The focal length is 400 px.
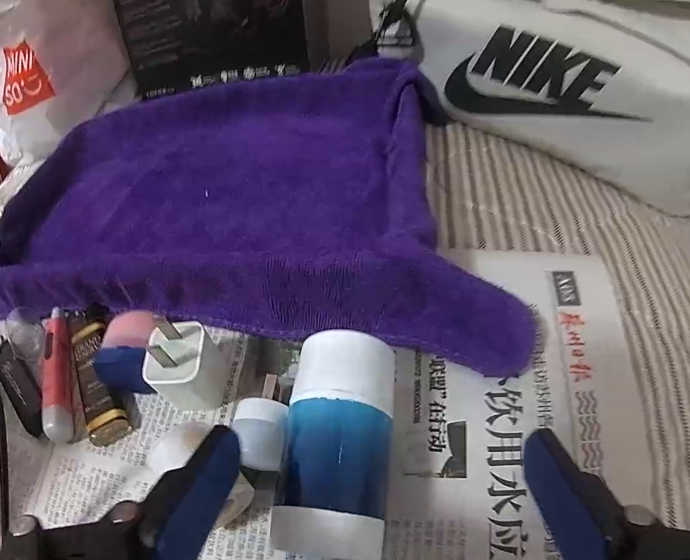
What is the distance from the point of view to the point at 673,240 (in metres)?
0.20

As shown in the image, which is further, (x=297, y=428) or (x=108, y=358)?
(x=108, y=358)

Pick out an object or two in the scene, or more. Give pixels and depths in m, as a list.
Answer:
- white charger plug (181, 367): 0.142 m
- blue bottle (335, 448): 0.111 m

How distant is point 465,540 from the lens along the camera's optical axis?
0.11 metres

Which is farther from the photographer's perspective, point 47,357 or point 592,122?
point 592,122

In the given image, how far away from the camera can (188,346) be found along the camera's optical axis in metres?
0.15

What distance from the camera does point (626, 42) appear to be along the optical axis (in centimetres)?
16.5

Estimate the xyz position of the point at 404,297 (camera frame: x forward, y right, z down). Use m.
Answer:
(0.150, 0.023, 0.007)

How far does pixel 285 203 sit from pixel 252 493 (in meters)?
0.16

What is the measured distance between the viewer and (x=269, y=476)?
0.14 m

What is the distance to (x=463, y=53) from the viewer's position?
0.768ft

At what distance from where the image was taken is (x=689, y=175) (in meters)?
0.18

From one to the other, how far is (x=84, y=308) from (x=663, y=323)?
322 millimetres

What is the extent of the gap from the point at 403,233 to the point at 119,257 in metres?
0.14

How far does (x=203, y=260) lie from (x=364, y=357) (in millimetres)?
81

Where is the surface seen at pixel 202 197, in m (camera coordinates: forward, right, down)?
(0.249, -0.095, -0.056)

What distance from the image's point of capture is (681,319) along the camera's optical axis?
0.16 meters
